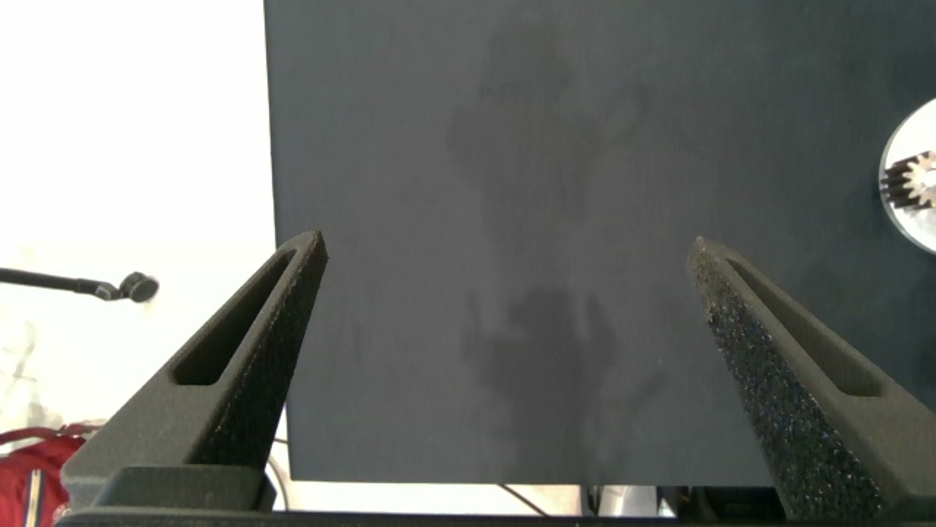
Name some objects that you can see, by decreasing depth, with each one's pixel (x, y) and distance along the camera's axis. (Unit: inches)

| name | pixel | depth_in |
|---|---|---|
| white round plate | [913, 141] | 14.5 |
| beige plastic gear | [925, 163] | 14.0 |

